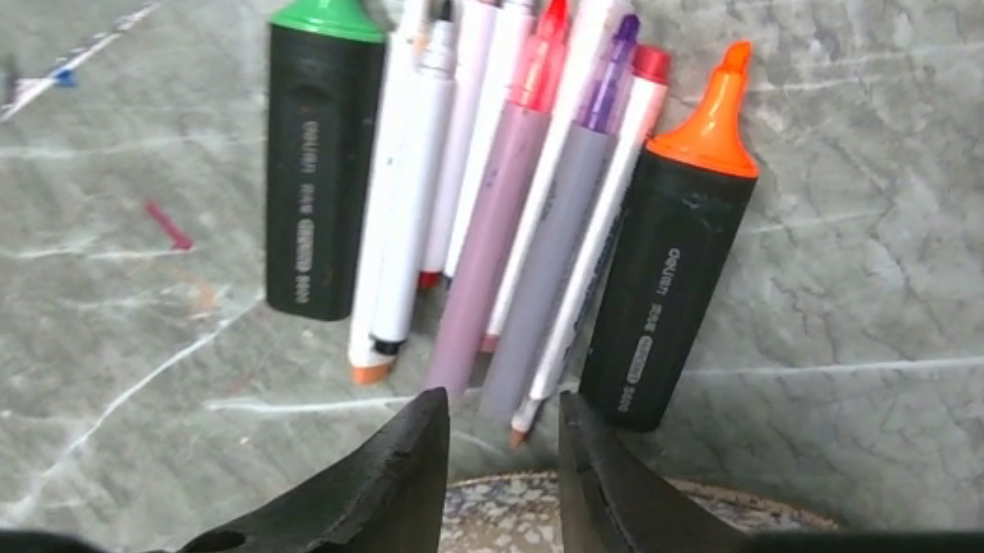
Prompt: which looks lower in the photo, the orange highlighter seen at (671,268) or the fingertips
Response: the fingertips

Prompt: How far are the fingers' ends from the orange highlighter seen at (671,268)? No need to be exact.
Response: 2 in

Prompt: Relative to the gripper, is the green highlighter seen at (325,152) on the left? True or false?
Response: true

